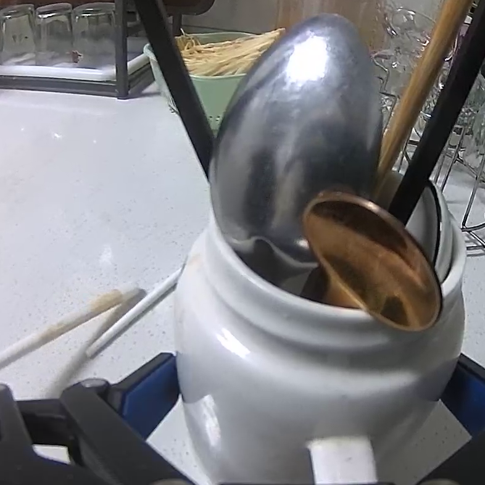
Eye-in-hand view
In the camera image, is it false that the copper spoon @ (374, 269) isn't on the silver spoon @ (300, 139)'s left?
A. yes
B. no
B. no
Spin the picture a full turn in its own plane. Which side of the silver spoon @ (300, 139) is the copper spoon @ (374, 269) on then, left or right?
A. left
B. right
B. right
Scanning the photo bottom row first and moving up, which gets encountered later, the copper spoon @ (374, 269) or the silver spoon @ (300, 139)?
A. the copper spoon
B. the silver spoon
B. the silver spoon
